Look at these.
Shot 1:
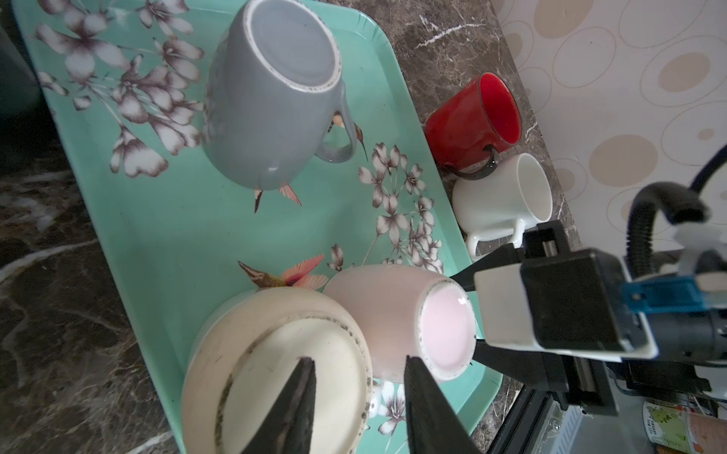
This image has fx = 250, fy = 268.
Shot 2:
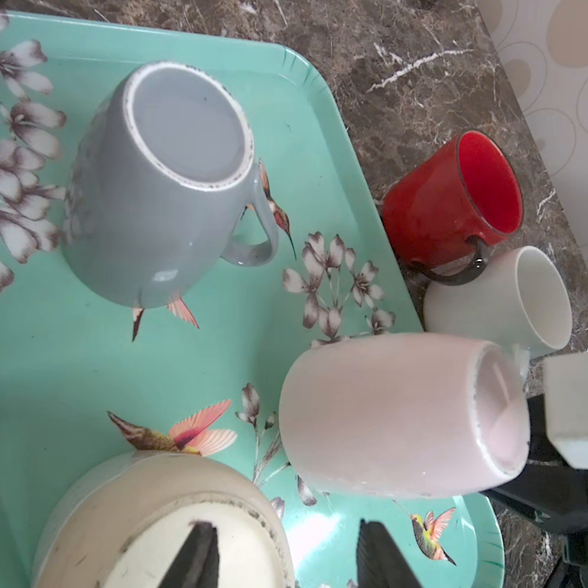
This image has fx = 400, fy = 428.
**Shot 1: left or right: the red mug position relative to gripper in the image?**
right

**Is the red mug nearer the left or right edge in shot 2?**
right

